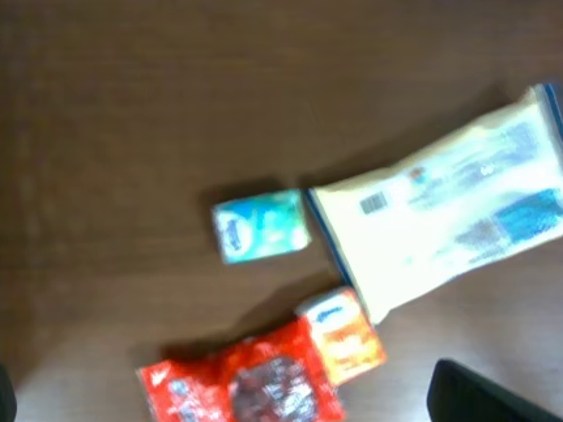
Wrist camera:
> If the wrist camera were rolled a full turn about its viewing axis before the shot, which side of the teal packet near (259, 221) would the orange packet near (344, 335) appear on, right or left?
right
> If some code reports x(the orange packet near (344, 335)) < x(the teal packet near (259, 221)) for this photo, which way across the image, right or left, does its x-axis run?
left
